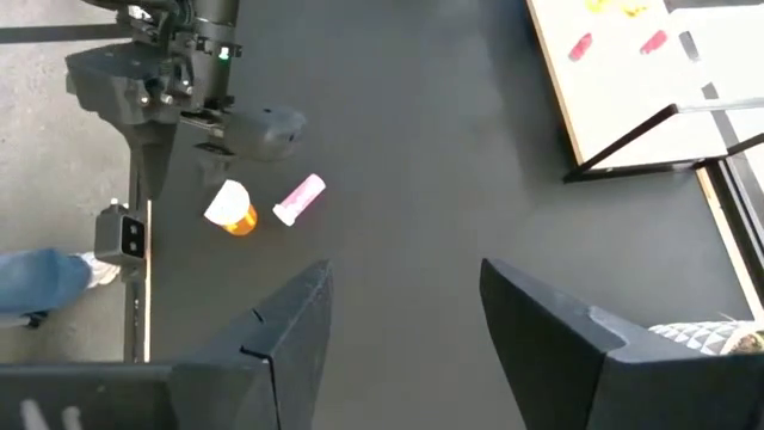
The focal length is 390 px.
Would the pink bottle at (300, 196) remain out of reach after the fingertips travel 50 centimeters straight toward it?
No.
camera fixed. does the orange bottle at (234, 210) move left or right to get centred horizontally?
right
